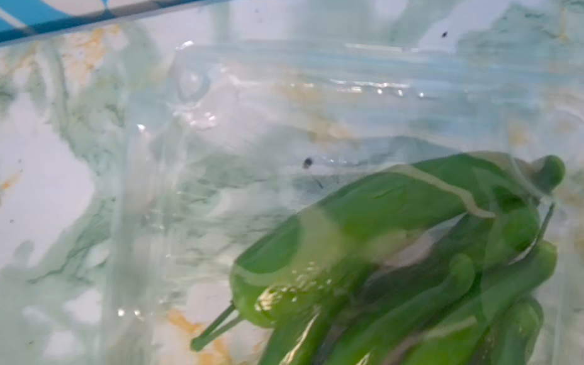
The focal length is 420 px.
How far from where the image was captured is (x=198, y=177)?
7.69 inches

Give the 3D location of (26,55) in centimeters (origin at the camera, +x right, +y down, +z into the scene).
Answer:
(-11.0, -5.0, 24.4)

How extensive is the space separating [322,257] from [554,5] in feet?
0.405

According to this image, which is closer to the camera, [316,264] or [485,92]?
[316,264]

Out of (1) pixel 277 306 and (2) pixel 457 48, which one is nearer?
(1) pixel 277 306

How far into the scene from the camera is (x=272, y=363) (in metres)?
0.129

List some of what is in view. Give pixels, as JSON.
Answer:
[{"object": "clear plastic box", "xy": [378, 86]}]

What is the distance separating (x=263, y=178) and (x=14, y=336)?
126 mm

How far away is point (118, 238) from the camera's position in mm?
206

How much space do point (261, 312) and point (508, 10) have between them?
13.5 centimetres

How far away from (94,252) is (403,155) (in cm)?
13.6

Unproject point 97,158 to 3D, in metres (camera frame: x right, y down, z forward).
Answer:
(-0.077, -0.007, 0.217)

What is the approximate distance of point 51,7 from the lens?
259 mm

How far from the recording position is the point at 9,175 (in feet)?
0.769

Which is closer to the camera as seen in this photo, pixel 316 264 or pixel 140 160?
pixel 316 264

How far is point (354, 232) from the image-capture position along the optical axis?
12.2 cm

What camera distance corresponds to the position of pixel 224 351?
177 millimetres

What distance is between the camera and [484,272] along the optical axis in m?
0.114
